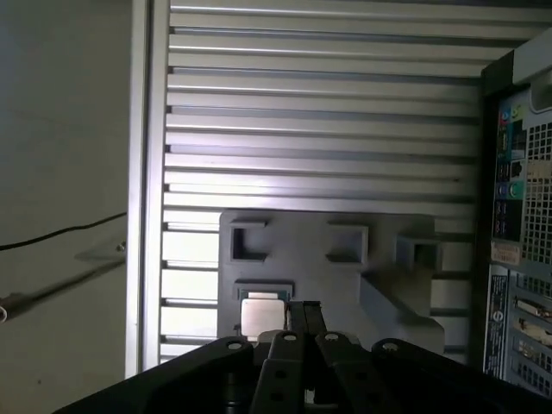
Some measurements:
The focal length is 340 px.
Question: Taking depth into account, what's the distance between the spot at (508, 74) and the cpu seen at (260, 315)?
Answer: About 12.3 inches, straight-line.

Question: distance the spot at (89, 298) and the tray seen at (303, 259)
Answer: I get 43.8 inches.

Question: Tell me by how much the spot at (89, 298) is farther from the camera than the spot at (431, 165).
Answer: 33.0 inches.

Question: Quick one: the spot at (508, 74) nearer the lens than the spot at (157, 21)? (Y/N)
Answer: Y

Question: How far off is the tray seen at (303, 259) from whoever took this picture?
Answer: It's 13.6 inches away.

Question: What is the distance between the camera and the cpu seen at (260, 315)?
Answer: 13.0 inches, roughly.

